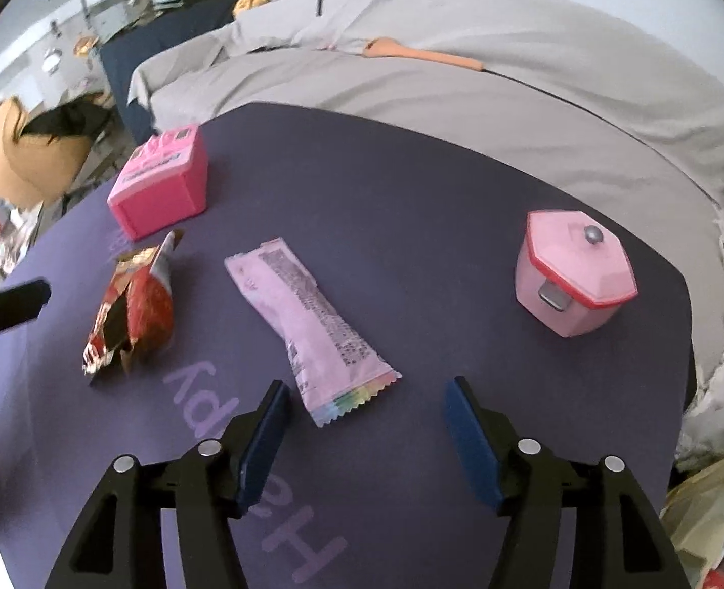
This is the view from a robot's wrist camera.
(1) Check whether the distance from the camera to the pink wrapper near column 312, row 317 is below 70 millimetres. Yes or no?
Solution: no
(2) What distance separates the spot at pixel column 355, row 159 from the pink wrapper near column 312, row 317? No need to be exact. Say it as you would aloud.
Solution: one hundred sixty-six millimetres
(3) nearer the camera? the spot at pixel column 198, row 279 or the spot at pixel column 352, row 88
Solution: the spot at pixel column 198, row 279
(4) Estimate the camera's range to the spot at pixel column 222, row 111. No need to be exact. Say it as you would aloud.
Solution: six hundred forty millimetres
